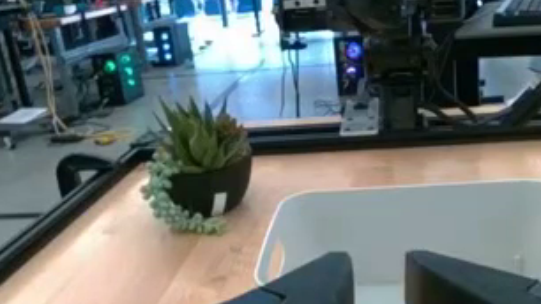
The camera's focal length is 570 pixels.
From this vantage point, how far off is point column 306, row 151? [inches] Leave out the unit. 29.9
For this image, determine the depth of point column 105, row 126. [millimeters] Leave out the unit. 4209
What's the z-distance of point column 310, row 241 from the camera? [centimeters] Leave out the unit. 41.8
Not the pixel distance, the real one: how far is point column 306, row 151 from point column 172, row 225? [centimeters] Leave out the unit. 24.5
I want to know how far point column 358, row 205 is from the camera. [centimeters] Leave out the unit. 41.3
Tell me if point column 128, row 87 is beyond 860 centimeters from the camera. no
